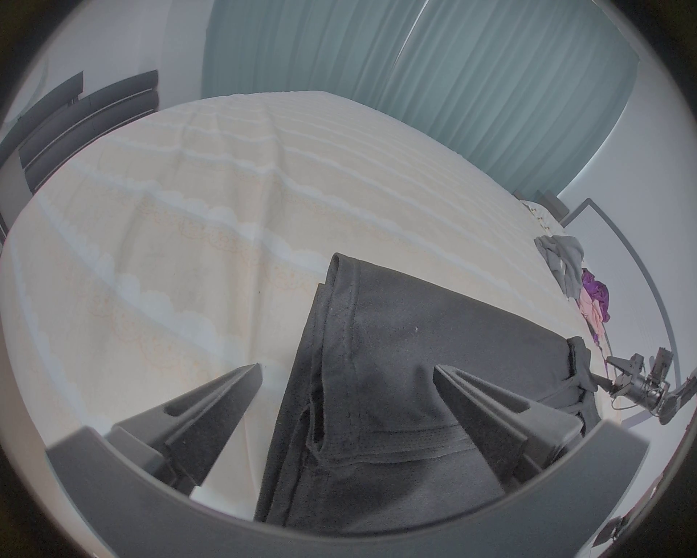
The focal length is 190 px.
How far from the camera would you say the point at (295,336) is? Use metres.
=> 0.097 metres.
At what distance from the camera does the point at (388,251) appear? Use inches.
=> 6.2 inches.
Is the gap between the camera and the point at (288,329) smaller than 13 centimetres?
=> Yes.
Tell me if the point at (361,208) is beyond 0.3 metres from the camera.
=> No.
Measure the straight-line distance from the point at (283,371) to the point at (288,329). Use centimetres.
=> 2.3 centimetres.
